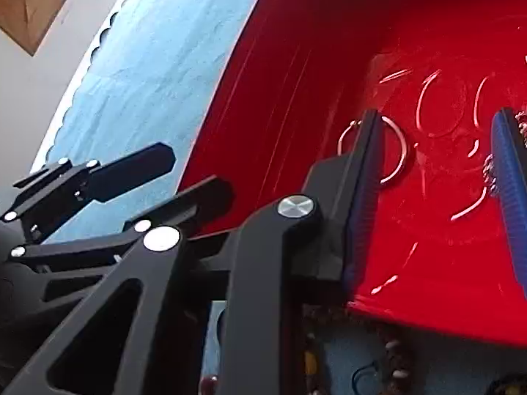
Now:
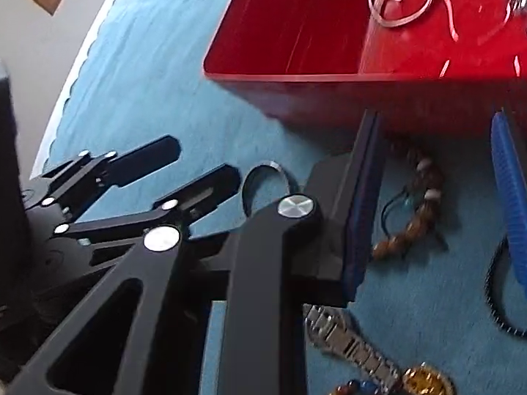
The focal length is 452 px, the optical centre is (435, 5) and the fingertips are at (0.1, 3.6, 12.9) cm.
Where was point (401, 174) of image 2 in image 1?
[371, 347]
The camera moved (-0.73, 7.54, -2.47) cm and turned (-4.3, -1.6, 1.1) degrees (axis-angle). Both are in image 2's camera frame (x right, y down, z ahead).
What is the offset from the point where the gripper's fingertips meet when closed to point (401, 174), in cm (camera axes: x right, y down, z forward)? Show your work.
Same point in image 1: (371, 347)
Lens distortion: too large to triangulate
Estimated depth ≈ 22.5 cm
Right of the camera ≈ -1.7 cm
Down from the camera ≈ 8.8 cm
From the fingertips = (right, down, depth) - fingertips = (-1.7, 8.8, 22.5) - (0.1, 3.6, 12.9) = (-1.8, 5.2, 9.6) cm
Would closing now pinch that exact spot? no
